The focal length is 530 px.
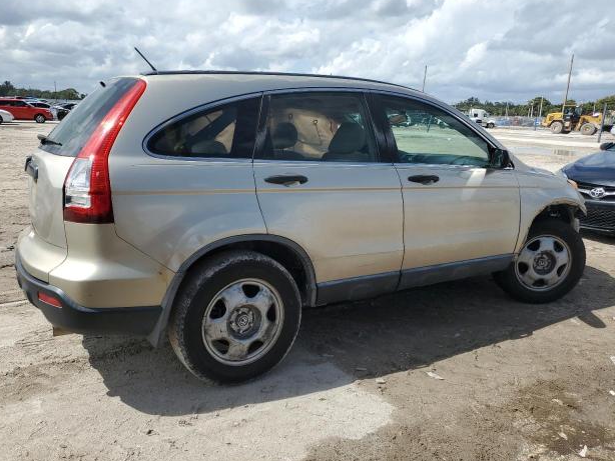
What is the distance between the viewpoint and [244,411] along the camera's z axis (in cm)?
302

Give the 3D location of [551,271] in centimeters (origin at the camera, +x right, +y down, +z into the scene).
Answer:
(216, 36, 468)

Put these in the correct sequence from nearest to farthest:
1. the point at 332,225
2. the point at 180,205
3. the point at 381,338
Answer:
the point at 180,205
the point at 332,225
the point at 381,338

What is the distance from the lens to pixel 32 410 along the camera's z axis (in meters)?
2.94

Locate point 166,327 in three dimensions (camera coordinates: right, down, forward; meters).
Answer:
(-0.79, 0.55, 2.99)

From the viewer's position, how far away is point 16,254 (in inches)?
129

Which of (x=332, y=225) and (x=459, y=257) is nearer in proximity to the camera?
(x=332, y=225)

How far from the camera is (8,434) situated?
2727 mm

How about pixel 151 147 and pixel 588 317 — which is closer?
pixel 151 147

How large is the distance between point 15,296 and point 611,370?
15.3 feet

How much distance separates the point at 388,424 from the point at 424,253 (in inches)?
52.4

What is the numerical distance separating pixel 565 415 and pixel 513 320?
1.38 m

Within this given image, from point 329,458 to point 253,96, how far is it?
2074 mm

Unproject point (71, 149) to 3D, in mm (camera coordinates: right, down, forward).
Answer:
(-1283, -442, 2885)

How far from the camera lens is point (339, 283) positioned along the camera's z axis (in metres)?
3.49

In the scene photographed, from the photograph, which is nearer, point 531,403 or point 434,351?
point 531,403

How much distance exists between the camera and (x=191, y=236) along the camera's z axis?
9.37 feet

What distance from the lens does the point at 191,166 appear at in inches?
114

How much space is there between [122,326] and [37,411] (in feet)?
2.32

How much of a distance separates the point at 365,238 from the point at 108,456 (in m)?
1.93

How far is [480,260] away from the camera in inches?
164

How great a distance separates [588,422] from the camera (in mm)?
3004

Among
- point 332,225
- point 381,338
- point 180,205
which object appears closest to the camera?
point 180,205
